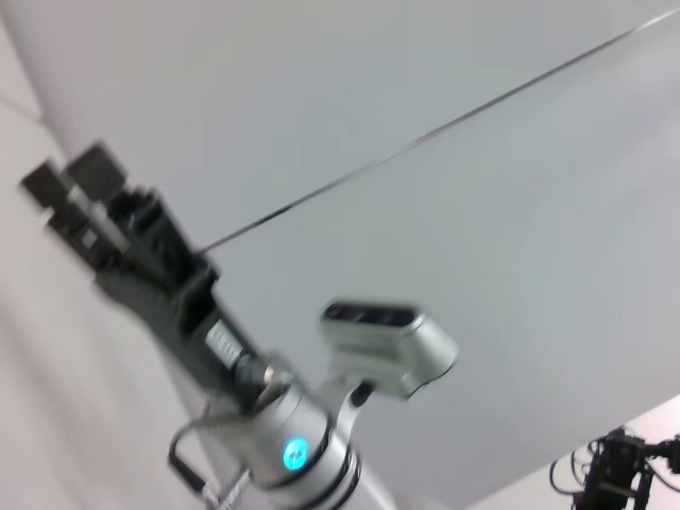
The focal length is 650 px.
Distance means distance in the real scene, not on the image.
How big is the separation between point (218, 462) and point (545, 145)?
498 mm

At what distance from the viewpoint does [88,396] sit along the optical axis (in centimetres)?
47.9

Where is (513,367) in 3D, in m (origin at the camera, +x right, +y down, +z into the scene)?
(0.202, 0.121, 0.727)

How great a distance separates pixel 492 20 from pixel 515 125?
11.7 centimetres

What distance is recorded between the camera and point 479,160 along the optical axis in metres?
0.714

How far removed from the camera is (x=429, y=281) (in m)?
0.716

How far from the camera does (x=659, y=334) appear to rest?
28.70 inches

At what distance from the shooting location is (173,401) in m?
0.666

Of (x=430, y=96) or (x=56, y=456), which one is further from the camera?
(x=430, y=96)

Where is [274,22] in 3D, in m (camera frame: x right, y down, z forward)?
(-0.063, -0.258, 0.710)

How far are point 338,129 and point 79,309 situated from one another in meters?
0.333

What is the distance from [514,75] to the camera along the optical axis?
712 mm

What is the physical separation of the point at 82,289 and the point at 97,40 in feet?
0.986

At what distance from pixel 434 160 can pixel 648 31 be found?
0.280 m

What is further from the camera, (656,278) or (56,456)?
(656,278)

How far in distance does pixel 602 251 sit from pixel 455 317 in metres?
0.179

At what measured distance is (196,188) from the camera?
711 millimetres

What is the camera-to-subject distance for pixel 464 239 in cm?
71.6

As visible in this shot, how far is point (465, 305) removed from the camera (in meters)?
0.720

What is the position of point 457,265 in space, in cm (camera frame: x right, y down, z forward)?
(13.8, 0.7, 71.7)
